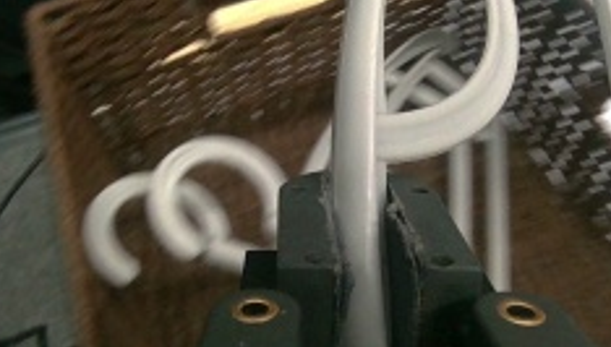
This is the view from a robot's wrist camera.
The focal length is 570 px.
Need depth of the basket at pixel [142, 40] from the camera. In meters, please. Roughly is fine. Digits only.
0.32
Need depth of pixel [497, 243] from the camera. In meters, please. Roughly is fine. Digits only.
0.32
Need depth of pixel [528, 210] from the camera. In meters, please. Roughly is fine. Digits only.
0.33
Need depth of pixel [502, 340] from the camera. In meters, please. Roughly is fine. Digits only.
0.07
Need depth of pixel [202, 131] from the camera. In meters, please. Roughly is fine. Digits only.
0.39
